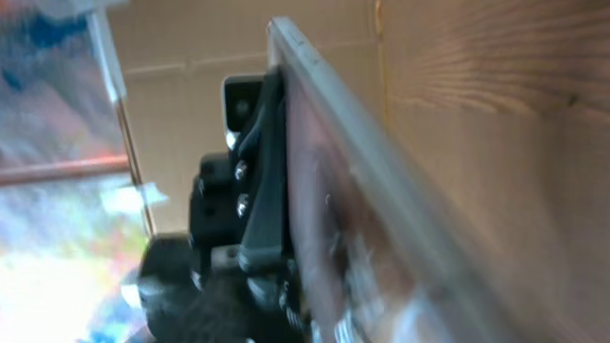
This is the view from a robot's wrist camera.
### Tell me the distance from the viewpoint to point x=78, y=79. I need it in centimetres. Leave out the unit.
78.8

### So how far away from us is point x=258, y=25 in this picture in centimetres? Leave out the unit.
74.5

### Verify: point x=566, y=92 has smaller depth from the camera than point x=62, y=231. Return a boolean.
true

### How far away does point x=52, y=192 sit from the point where this was shot in centimetres? Leave out the unit.
85.1

### How far off is point x=148, y=229 from whoever took this picture in centimetres? Leave out the unit.
86.7

